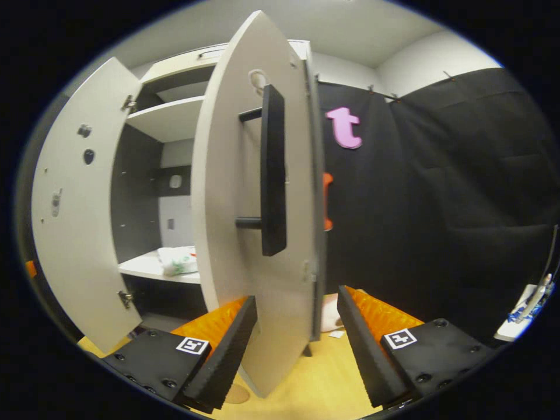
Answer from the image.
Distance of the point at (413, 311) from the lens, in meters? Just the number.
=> 0.740
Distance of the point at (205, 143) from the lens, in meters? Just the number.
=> 0.133
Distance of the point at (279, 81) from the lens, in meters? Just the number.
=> 0.236
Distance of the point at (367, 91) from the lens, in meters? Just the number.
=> 0.848
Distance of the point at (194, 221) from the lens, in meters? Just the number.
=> 0.133
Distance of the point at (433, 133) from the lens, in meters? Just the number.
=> 0.674
